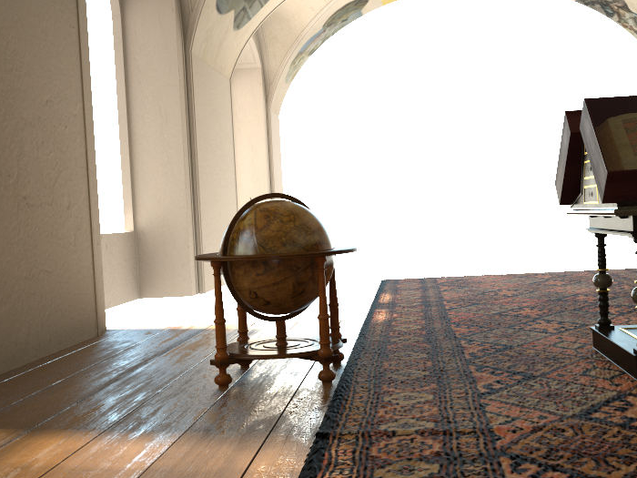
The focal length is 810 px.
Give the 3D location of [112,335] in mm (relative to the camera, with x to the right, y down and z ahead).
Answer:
(-2349, 1102, 9317)

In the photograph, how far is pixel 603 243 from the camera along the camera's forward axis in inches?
256

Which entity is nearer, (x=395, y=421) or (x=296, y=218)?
(x=395, y=421)

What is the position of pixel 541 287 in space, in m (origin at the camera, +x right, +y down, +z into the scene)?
(3.29, 0.71, 11.76)

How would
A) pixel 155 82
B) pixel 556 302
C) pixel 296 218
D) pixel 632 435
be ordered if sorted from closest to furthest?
pixel 632 435, pixel 296 218, pixel 556 302, pixel 155 82

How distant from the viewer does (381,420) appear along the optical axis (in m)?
4.71

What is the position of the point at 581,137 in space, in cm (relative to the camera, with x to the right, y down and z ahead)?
(203, -79, 615)

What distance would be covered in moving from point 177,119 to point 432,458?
10564 mm

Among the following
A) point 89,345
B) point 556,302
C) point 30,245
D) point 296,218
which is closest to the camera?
point 296,218

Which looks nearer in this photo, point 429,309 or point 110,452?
point 110,452

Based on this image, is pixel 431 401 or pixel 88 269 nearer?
pixel 431 401

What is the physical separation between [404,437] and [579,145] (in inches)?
120

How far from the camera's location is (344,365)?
6.65 metres

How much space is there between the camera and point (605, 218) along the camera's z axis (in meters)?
6.04

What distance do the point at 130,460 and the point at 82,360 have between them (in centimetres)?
358

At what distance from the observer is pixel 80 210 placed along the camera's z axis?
9.08m

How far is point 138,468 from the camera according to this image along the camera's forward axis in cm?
418

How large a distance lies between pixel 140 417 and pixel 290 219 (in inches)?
70.7

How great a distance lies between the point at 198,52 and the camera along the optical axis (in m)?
14.5

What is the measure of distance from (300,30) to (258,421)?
17.2 meters

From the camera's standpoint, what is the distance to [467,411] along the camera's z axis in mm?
4801

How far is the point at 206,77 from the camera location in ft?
49.4

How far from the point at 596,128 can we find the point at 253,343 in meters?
3.13
